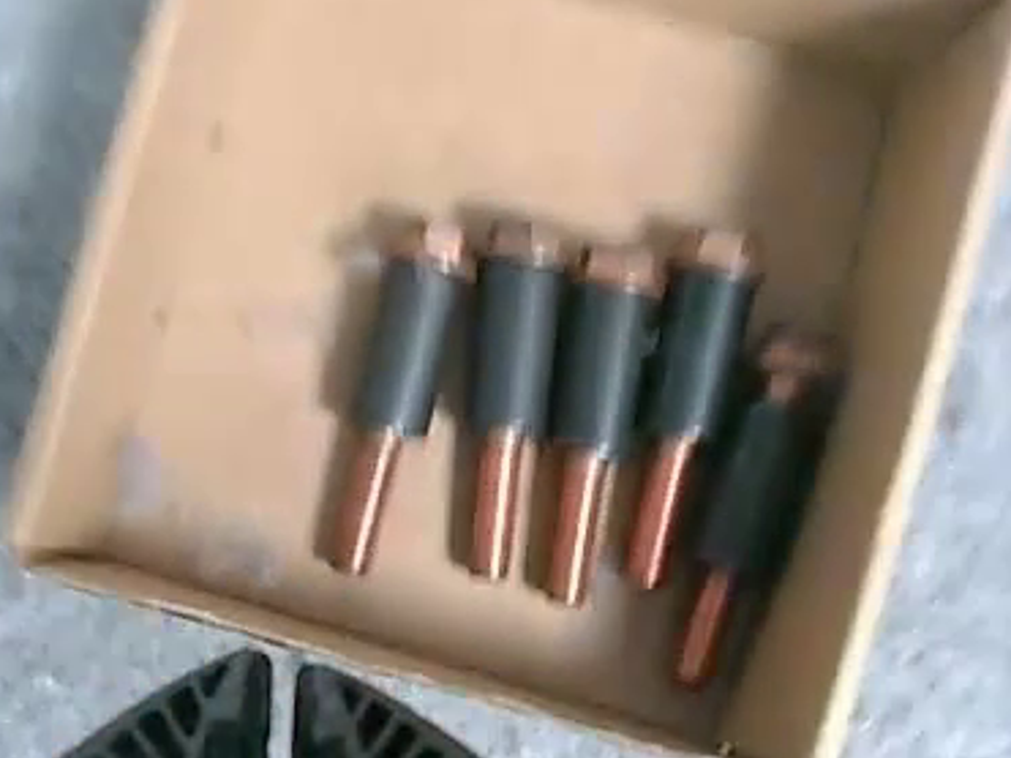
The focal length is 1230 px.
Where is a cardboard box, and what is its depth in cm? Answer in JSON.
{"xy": [243, 298], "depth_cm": 26.7}
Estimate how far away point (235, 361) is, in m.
0.266
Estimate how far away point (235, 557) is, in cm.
26.3
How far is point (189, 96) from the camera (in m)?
0.243
